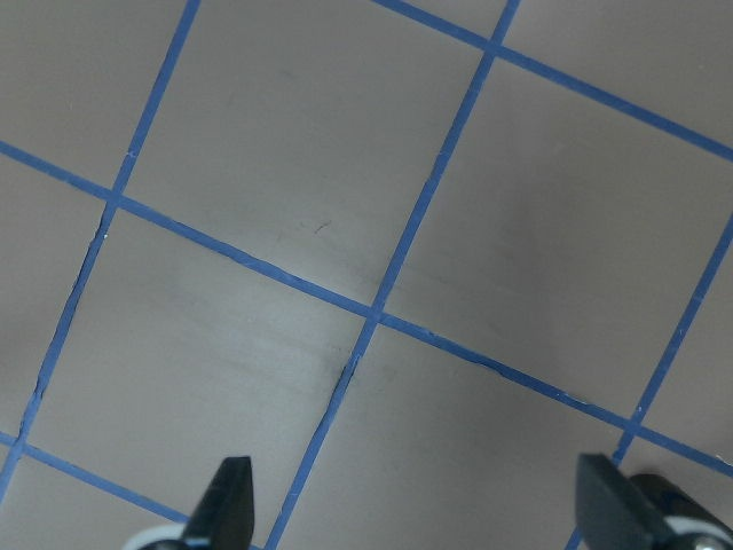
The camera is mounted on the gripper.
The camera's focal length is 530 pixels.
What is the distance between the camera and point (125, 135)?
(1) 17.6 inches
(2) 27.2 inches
1
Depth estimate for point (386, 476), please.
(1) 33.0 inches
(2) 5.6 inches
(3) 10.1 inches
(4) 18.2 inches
4
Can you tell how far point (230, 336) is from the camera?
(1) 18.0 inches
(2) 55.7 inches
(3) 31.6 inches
1
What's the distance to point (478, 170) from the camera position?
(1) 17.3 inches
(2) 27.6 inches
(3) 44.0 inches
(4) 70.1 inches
1
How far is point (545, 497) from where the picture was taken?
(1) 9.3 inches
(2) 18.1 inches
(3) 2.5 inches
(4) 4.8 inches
2
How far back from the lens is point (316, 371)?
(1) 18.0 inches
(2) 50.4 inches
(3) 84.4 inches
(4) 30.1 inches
1
